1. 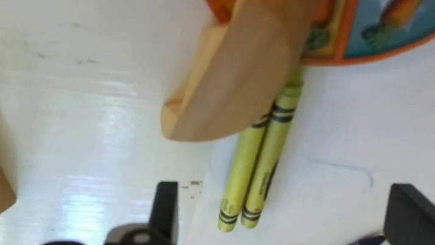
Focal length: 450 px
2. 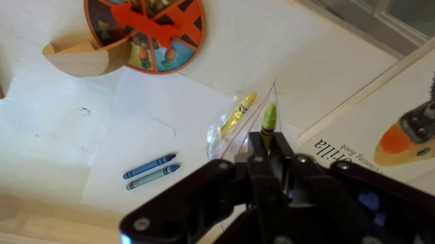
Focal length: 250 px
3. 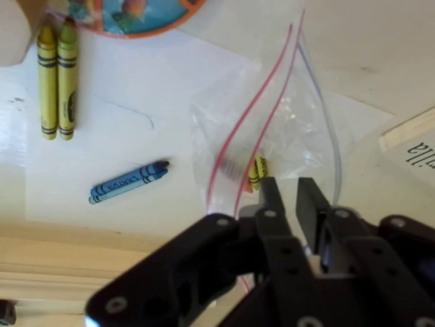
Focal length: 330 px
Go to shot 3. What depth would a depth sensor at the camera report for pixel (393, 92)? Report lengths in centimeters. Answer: 19.8 centimeters
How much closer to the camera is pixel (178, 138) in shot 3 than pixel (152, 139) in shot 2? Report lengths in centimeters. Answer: 6.1 centimeters
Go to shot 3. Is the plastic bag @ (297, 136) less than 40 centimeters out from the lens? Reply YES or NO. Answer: YES
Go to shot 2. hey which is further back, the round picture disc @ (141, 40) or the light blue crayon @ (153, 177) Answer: the light blue crayon
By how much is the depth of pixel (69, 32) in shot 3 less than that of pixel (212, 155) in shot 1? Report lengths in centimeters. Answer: 2.5 centimeters
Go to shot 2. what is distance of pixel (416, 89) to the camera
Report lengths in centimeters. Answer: 23.2 centimeters
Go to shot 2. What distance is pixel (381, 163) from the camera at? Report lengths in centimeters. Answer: 29.8 centimeters
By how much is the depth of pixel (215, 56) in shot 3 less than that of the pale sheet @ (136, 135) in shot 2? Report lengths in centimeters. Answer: 11.8 centimeters
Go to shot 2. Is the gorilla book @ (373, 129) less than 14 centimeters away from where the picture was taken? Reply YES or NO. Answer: NO
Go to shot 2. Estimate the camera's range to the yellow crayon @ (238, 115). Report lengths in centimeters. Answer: 27.0 centimeters
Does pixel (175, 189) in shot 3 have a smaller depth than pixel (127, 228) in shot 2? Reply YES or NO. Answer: NO
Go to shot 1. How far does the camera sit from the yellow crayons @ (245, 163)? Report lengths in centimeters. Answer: 17.4 centimeters
